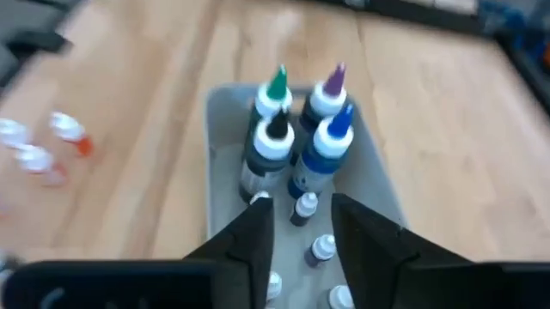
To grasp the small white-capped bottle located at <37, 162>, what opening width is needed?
Approximately 2.0 centimeters.

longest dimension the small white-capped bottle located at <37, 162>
Around 4.4 centimeters long.

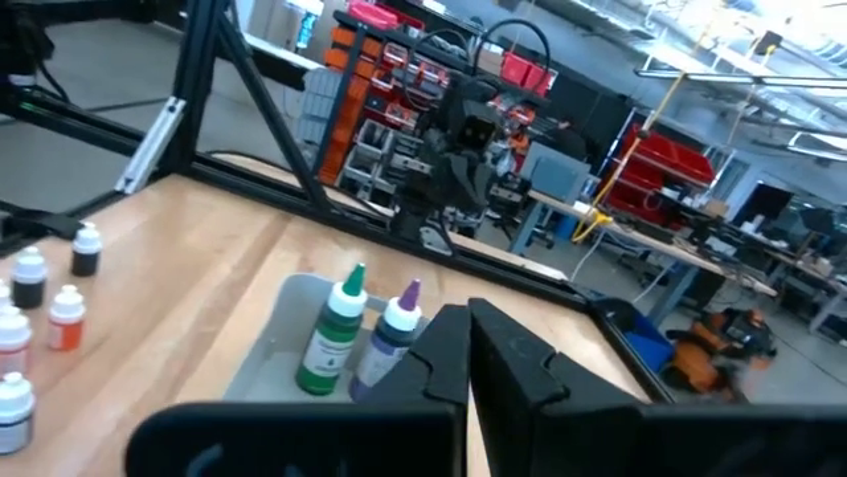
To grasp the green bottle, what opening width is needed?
Approximately 3.1 centimeters.

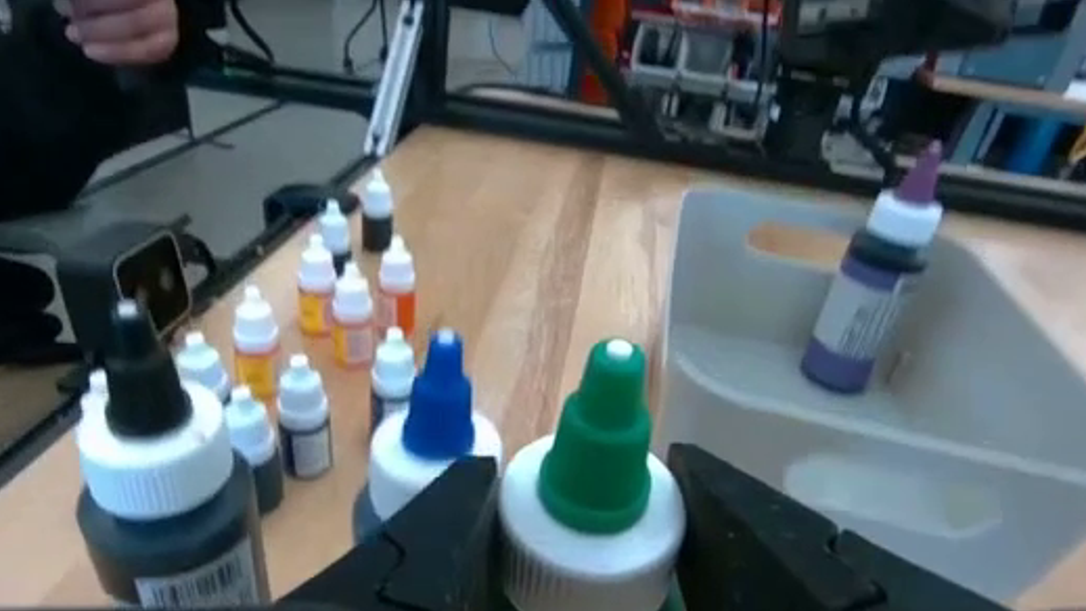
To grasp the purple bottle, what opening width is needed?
Approximately 3.3 centimeters.

